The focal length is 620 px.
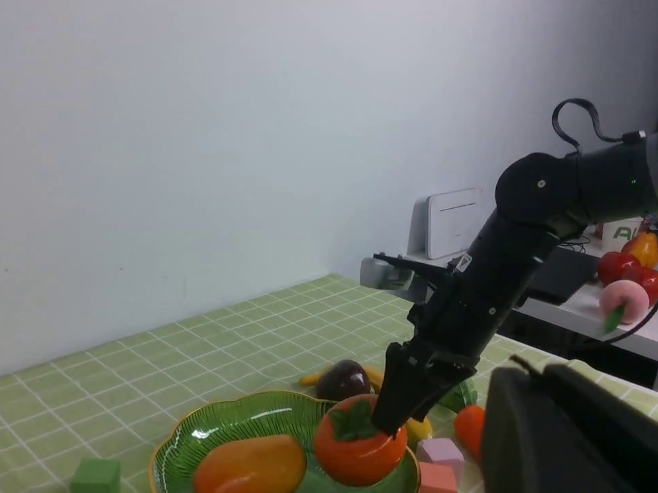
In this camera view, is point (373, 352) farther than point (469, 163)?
No

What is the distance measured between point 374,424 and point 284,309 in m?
0.441

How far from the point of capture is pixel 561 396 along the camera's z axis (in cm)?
10.4

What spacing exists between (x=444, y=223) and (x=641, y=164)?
0.879m

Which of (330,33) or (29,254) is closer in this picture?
(29,254)

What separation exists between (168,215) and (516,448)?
785 millimetres

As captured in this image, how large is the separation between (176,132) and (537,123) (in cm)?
101.8

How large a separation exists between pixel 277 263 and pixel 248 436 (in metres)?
0.428

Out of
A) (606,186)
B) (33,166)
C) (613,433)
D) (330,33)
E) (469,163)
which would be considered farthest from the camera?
(469,163)

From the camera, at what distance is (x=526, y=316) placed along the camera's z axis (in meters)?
1.091

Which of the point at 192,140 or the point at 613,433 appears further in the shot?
the point at 192,140

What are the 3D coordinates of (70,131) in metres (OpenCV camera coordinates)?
(-0.299, -0.133, 0.705)

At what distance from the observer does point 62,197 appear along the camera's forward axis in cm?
72.3

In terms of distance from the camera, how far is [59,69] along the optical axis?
67.5 cm

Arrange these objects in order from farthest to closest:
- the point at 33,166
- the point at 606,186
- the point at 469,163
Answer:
the point at 469,163
the point at 33,166
the point at 606,186

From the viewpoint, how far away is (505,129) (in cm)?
142.9

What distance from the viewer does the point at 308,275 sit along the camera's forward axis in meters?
1.081

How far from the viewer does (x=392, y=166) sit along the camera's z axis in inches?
45.85

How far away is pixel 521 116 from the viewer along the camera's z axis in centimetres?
146.8

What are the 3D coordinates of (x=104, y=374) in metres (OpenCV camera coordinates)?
(-0.273, 0.157, 0.740)

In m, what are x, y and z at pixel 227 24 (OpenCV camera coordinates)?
(-0.134, -0.292, 0.812)

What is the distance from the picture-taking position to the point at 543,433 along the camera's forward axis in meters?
0.094

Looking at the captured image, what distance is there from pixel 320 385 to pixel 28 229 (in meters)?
0.384
